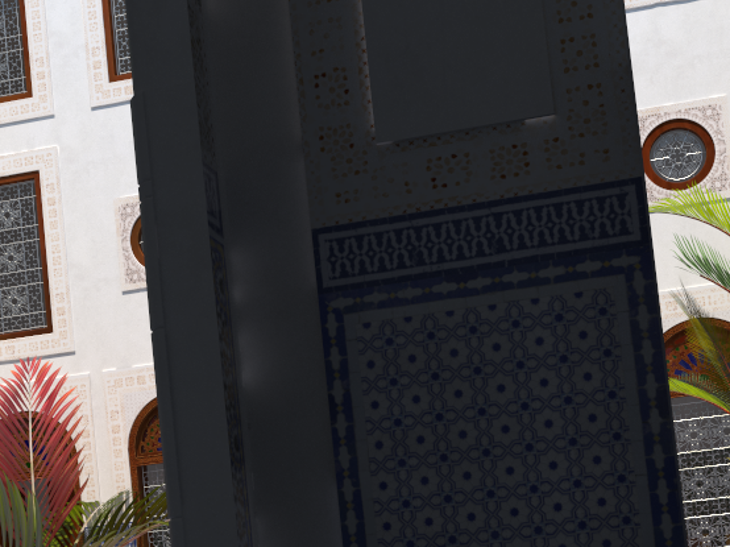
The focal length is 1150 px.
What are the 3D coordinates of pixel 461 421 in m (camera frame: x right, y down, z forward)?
(0.13, 0.20, 1.60)

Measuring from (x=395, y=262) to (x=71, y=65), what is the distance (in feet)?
19.9

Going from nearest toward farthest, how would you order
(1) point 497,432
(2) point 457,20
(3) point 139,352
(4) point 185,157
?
(4) point 185,157 → (1) point 497,432 → (2) point 457,20 → (3) point 139,352

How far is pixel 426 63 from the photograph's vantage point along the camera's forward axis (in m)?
1.73

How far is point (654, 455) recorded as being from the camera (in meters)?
1.53

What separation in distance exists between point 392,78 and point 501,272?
12.7 inches

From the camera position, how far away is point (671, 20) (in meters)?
6.52

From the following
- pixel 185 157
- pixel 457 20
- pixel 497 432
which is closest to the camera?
pixel 185 157

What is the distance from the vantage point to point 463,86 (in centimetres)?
171

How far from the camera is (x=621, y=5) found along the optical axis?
66.4 inches

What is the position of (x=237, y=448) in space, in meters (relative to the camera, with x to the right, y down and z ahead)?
(-0.18, 0.25, 1.65)

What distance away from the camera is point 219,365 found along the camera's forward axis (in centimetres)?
140

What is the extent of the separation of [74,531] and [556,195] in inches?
223

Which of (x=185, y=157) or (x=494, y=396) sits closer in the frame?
(x=185, y=157)

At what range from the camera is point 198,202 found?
4.78 ft

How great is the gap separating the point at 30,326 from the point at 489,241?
8.50m

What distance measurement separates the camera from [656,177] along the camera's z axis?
633 cm

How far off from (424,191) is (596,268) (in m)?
0.27

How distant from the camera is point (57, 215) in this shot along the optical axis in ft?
23.4

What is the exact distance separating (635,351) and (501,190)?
11.7 inches

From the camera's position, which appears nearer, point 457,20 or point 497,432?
point 497,432

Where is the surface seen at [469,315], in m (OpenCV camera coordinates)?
(0.15, 0.06, 1.64)

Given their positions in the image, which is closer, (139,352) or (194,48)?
(194,48)
